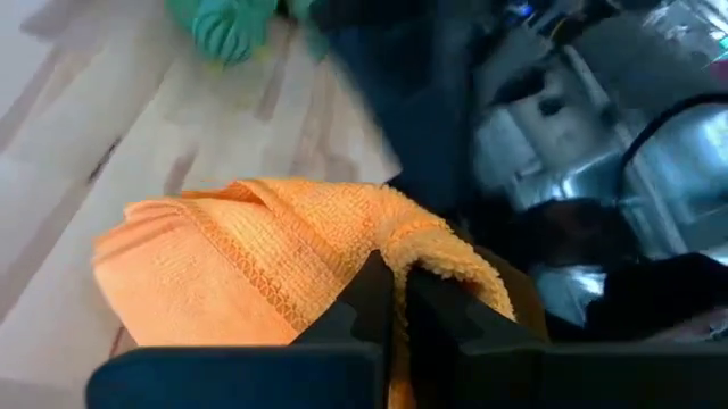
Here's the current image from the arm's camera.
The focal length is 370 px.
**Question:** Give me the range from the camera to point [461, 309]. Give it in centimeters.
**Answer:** 6.9 cm.

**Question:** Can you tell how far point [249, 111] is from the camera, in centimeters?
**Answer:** 32.9 cm.

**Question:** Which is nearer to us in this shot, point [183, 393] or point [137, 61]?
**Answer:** Point [183, 393].

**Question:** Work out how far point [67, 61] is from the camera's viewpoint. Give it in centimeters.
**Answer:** 25.6 cm.

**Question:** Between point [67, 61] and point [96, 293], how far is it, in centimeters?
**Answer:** 17.5 cm.

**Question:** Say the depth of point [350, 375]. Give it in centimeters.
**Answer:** 3.4 cm.

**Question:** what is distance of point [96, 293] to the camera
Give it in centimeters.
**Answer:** 19.0 cm.

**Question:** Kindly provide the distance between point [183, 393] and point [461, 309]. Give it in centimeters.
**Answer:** 4.9 cm.

